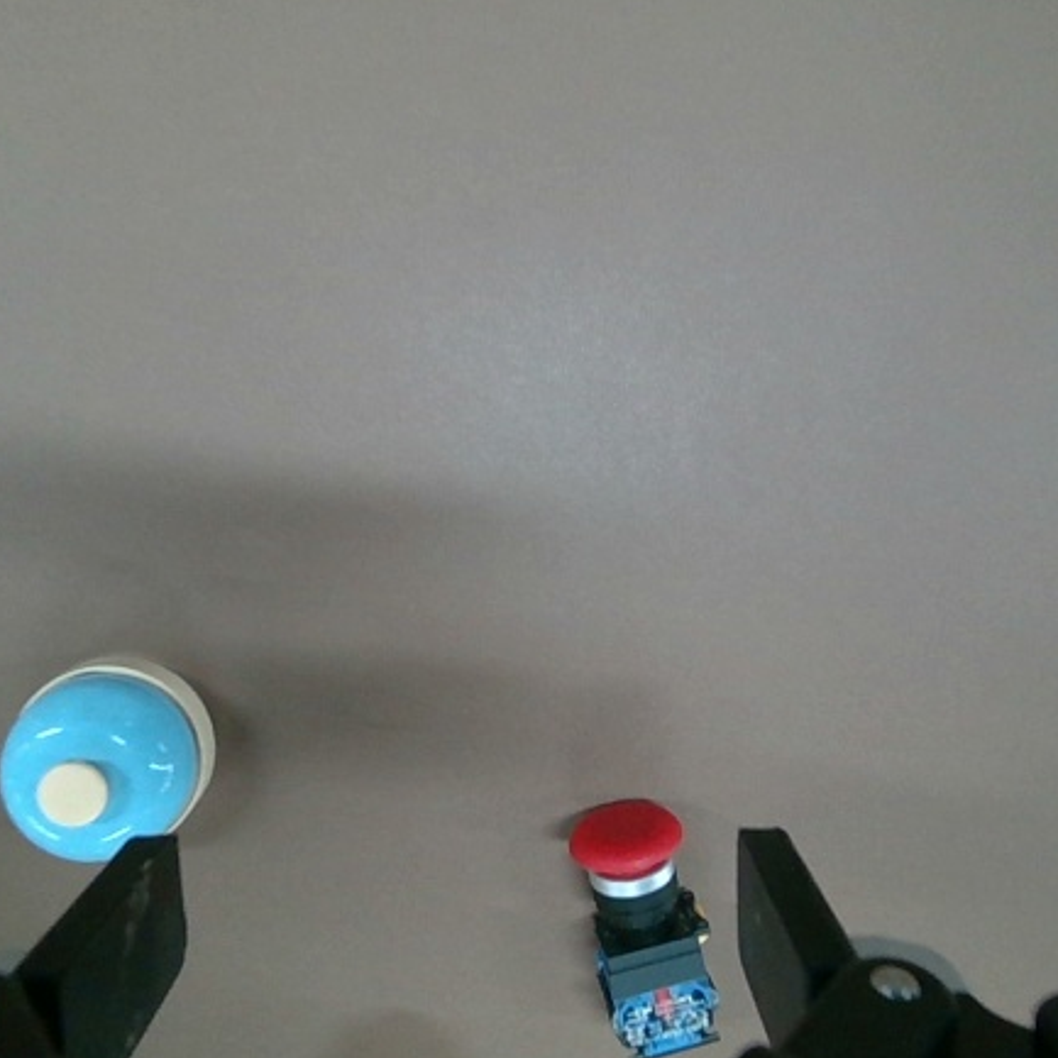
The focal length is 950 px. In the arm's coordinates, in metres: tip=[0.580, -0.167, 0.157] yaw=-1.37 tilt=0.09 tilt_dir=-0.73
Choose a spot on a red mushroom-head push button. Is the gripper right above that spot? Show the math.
Red mushroom-head push button: pixel (641, 929)
Going straight down, the gripper lands at: (449, 650)
Offset right in the picture ≈ 0.062 m
Offset up in the picture ≈ -0.092 m
Picture right, in the arm's axes = (cos(yaw), sin(yaw)) = (cos(-1.37), sin(-1.37)) = (0.199, -0.980)
Picture up, in the arm's axes = (-sin(yaw), cos(yaw)) = (0.980, 0.199)
Move = offset right * picture right + offset up * picture up = 0.062 * (0.199, -0.980) + (-0.092) * (0.980, 0.199) = (-0.078, -0.079) m
Goal = tip + move = (0.580, -0.167) + (-0.078, -0.079) = (0.502, -0.246) m
Length of the move = sqrt((-0.078)^2 + (-0.079)^2) = 0.111 m
Lined up (within 0.02 m)? 0.111 >= 0.02, so no
